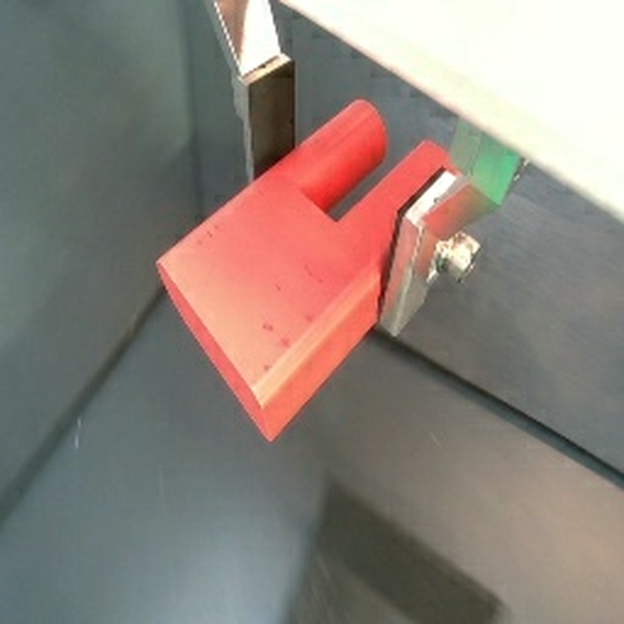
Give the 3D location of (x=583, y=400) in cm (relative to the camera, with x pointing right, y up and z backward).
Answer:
(21.9, -5.1, -29.6)

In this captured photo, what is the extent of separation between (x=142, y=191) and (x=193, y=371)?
0.447 feet

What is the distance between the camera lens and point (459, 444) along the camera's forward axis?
1.013ft

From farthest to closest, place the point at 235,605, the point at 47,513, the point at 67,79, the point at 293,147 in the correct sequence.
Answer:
1. the point at 67,79
2. the point at 47,513
3. the point at 235,605
4. the point at 293,147

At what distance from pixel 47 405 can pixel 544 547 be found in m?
0.386

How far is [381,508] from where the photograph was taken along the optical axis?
28.7 cm

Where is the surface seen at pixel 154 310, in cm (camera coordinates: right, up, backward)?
(-14.2, 0.3, -36.1)

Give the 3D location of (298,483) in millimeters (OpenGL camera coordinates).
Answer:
(-5, -98, -295)

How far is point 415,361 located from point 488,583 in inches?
5.39

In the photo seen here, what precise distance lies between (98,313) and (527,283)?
356 millimetres

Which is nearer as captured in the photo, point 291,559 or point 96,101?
point 291,559

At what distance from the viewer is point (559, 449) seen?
12.09 inches

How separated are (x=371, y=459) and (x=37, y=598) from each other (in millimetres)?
247

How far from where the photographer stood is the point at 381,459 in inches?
11.92

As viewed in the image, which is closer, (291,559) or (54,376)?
(291,559)

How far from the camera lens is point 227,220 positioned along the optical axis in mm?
145

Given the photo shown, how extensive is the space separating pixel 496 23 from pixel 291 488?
27.1 centimetres

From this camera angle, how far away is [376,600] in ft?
0.836

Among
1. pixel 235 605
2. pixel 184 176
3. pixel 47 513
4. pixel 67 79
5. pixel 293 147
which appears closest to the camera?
pixel 293 147

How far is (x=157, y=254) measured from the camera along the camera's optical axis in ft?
1.184

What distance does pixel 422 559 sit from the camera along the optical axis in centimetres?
27.1

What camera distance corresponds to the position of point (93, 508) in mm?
284

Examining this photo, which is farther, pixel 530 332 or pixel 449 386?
pixel 449 386
